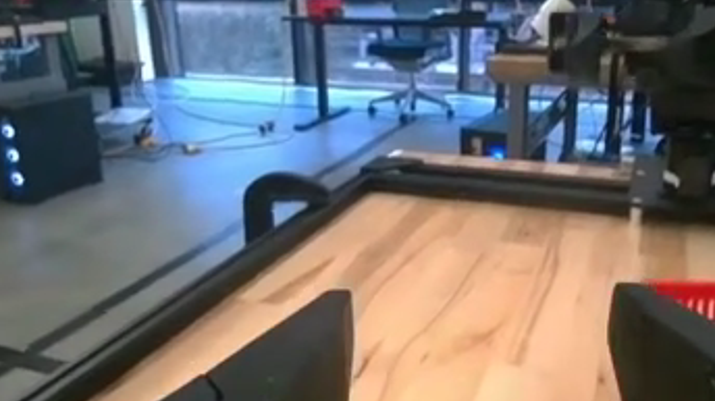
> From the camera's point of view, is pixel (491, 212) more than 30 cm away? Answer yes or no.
yes
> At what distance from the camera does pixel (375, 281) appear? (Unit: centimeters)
58.0 cm
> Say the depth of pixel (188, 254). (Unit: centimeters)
278.0 cm
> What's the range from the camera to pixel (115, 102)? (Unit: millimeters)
4746 mm
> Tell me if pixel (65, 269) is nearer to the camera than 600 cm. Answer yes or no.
yes
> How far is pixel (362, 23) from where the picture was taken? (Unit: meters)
4.592 m
